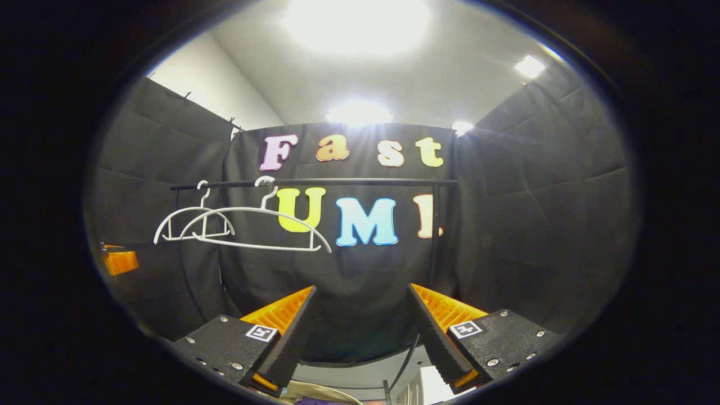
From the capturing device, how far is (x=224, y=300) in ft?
2.60

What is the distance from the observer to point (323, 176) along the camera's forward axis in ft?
3.78

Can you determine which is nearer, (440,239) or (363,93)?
(440,239)

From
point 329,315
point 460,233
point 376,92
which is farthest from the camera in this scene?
point 376,92

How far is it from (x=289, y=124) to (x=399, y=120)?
2167 mm

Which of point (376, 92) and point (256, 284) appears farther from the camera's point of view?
point (376, 92)

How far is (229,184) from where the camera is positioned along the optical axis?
44.5cm

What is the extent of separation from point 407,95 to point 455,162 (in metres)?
1.80

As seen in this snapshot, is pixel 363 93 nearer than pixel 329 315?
No

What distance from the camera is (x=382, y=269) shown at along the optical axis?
3.292 feet

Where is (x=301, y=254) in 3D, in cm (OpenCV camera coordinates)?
(-35.0, 31.4, 97.7)

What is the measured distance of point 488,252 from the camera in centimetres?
82.7

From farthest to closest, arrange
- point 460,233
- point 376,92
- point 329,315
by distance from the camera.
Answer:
point 376,92, point 460,233, point 329,315

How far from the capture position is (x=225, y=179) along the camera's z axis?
3.370 feet

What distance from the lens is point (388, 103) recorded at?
248.6 centimetres

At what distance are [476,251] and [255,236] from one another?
54.59 inches

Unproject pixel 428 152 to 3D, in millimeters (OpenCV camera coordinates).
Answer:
(526, -479, 1283)

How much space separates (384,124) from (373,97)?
1566mm

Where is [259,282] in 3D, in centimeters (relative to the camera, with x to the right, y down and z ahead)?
(-63.2, 52.6, 89.7)

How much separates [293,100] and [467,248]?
3123 millimetres

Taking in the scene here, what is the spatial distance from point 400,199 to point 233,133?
153.8 cm

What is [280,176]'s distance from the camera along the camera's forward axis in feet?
3.69

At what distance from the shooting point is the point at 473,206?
3.446ft
